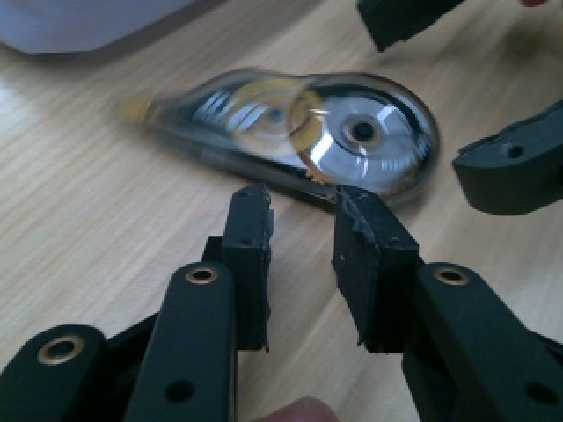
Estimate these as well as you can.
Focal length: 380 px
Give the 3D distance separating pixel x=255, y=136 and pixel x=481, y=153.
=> about 6.0 centimeters
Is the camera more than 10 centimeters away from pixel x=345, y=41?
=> yep
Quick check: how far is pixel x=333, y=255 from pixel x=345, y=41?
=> about 9.5 centimeters
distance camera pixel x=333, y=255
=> about 10.9 centimeters
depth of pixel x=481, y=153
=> about 8.4 centimeters
